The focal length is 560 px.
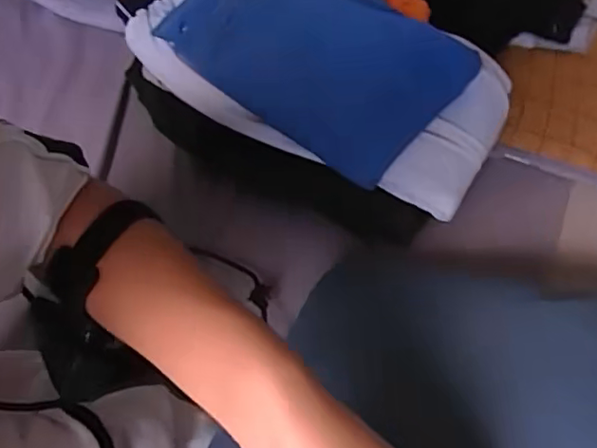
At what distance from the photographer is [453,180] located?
53.7 centimetres

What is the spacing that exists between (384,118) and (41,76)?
1.939 ft

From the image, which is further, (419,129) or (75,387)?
(419,129)

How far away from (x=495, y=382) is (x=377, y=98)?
0.279 meters

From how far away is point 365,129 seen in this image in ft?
1.793

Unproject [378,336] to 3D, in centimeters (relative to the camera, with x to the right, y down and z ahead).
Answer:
(6.4, 8.8, 46.8)

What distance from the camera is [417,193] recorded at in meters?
0.539

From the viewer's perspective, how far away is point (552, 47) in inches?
28.35

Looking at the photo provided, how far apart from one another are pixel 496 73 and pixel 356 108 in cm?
16.8

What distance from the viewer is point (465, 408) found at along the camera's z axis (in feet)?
1.487

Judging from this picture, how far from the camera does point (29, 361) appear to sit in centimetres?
42.3

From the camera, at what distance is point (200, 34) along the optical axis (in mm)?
574

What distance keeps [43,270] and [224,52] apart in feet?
1.013

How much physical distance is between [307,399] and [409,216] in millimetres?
346

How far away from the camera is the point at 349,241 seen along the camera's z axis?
22.86 inches

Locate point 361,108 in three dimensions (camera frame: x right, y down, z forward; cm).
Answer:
(6.2, -11.6, 55.3)

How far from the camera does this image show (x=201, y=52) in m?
0.572

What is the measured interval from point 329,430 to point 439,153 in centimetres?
35.7

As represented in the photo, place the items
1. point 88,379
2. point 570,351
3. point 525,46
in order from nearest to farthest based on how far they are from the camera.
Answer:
point 88,379 → point 570,351 → point 525,46

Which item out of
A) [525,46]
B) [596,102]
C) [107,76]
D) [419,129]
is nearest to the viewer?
[419,129]

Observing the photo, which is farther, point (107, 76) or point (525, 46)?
point (107, 76)

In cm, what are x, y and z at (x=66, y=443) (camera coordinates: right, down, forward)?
(-14.8, 13.8, 37.6)

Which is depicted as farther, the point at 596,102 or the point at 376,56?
the point at 596,102
